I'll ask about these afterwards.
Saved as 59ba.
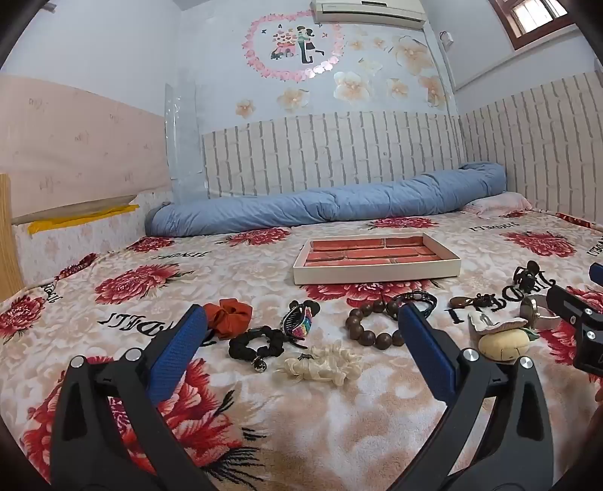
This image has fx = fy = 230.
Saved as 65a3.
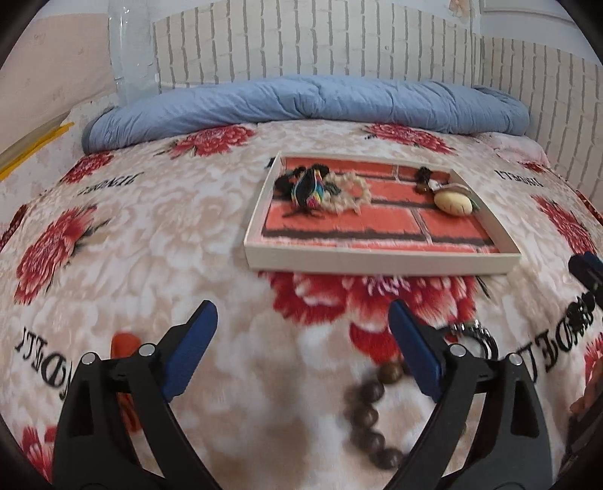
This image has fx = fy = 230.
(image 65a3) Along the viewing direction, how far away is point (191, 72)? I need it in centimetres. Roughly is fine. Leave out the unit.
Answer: 85
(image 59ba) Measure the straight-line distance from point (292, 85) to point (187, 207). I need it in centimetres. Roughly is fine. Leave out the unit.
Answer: 100
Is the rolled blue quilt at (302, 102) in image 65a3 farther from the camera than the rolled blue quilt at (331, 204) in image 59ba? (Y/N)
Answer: N
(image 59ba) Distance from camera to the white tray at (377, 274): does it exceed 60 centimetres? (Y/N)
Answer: N
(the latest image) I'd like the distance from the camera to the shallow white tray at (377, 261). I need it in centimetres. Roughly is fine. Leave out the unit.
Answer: 20
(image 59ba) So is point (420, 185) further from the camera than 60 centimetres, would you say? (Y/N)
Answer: Y
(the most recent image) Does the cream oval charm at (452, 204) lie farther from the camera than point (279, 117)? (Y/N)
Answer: N
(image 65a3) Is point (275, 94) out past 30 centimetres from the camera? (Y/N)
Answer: Y
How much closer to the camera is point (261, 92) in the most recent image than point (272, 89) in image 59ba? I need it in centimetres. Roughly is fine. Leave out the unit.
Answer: 65
